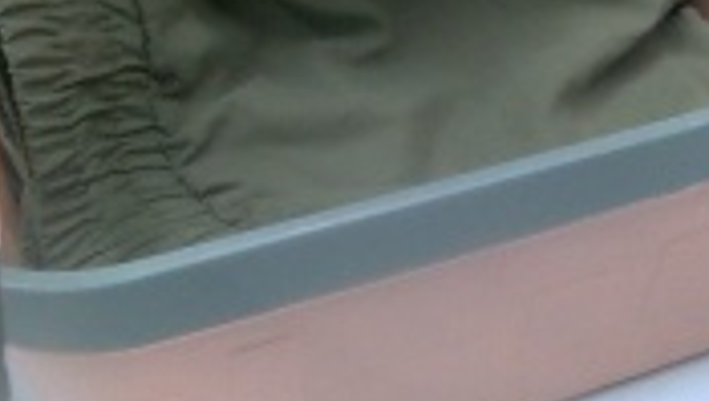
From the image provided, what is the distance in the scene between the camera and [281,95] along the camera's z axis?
0.275m

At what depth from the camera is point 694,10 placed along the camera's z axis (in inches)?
12.46

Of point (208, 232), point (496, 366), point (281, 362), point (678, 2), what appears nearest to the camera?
point (281, 362)

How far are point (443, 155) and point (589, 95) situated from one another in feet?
0.178

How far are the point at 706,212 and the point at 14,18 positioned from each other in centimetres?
16.9

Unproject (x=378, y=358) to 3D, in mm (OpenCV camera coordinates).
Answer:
(5, 32, 177)

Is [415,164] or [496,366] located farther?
[415,164]

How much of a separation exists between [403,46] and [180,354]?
6.53 inches

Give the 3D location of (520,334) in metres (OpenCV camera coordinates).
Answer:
(0.035, 0.029, 0.190)

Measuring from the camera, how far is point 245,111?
26.8cm

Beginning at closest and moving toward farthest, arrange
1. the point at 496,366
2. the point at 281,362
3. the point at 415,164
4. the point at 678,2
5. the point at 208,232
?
the point at 281,362
the point at 496,366
the point at 208,232
the point at 415,164
the point at 678,2

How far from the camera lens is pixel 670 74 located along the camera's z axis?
11.49 inches

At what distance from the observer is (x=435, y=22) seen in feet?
0.969

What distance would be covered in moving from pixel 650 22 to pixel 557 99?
0.161ft

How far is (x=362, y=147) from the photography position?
0.266 meters

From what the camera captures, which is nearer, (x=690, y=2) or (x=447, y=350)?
(x=447, y=350)

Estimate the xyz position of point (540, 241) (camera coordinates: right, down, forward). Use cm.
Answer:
(3.5, 0.8, 16.9)

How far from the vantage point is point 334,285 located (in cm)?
15.0

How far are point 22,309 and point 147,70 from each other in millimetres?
131

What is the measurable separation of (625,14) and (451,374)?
16.2 cm

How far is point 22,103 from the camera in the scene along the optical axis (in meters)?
0.218

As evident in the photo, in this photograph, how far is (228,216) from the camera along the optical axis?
23.7cm
